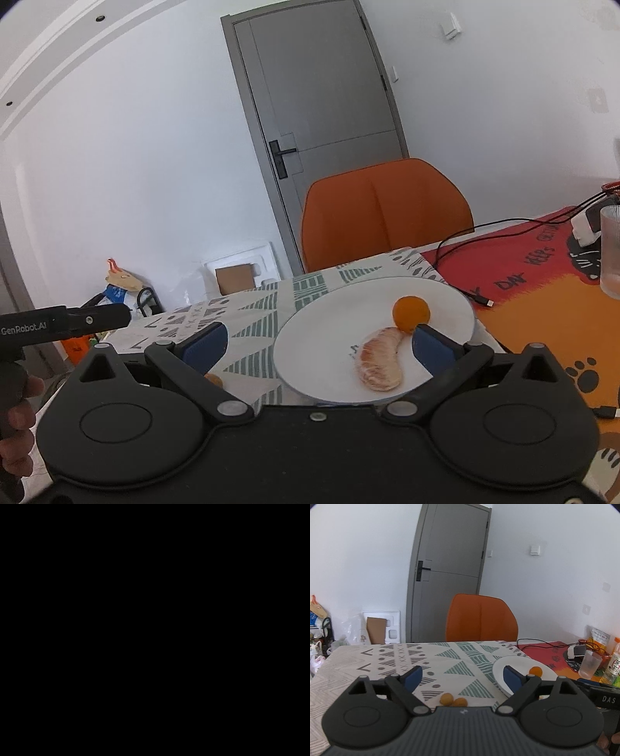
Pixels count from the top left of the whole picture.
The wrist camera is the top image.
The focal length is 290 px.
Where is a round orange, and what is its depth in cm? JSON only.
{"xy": [411, 313], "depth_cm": 27.9}
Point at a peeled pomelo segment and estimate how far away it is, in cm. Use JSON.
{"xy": [380, 364], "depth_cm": 24.5}
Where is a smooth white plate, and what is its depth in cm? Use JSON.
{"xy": [310, 349], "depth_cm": 30.6}
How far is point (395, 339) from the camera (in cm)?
28.0
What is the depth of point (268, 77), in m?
1.464
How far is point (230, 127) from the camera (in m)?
1.540
